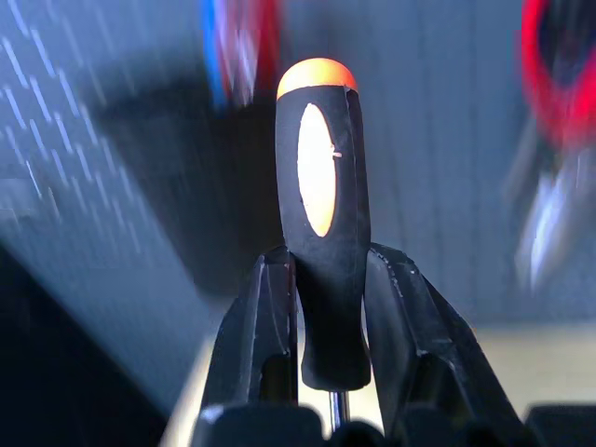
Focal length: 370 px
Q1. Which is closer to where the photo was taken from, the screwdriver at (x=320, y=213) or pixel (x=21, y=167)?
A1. The screwdriver at (x=320, y=213) is nearer.

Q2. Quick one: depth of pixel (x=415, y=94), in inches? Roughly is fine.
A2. Its depth is about 8 inches.

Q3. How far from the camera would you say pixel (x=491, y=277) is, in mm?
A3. That's 267 millimeters.

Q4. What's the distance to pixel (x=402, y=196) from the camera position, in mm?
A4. Around 241 millimeters.

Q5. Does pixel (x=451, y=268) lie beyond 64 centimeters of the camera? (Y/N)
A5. N

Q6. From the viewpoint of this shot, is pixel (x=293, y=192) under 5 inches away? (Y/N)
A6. Y

